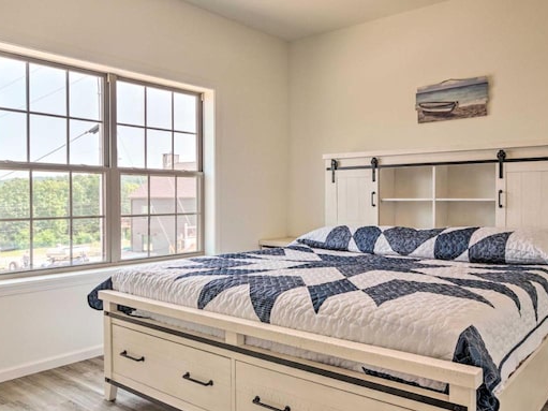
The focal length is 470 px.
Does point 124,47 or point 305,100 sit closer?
point 124,47

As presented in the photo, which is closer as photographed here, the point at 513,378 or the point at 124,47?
the point at 513,378

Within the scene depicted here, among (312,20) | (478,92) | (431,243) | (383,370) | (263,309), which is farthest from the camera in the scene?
(312,20)

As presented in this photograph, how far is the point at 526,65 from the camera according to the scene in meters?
3.23

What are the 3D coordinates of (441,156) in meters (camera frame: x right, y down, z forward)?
(1.19, -0.35, 3.34)

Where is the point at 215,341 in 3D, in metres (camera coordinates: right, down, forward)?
(-0.24, 0.56, 1.97)

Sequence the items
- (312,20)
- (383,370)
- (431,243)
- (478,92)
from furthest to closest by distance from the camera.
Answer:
(312,20) → (478,92) → (431,243) → (383,370)

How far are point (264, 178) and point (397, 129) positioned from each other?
51.0 inches

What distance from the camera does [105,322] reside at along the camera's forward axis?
2.48m

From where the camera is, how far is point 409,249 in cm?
297

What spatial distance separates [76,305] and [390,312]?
2.34m

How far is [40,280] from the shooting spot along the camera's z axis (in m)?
2.97

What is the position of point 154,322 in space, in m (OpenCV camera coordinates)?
(-0.56, 0.55, 2.27)

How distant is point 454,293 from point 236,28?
3.17 metres

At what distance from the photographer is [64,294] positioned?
10.2 ft

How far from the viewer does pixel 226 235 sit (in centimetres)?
408

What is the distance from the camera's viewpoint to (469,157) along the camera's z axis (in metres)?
3.21

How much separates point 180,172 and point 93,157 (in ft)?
2.38

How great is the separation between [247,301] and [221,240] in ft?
7.10

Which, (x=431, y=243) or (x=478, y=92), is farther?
(x=478, y=92)

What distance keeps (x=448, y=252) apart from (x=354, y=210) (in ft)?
3.61

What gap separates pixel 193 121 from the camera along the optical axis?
4024 mm

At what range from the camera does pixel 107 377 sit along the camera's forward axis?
248 centimetres
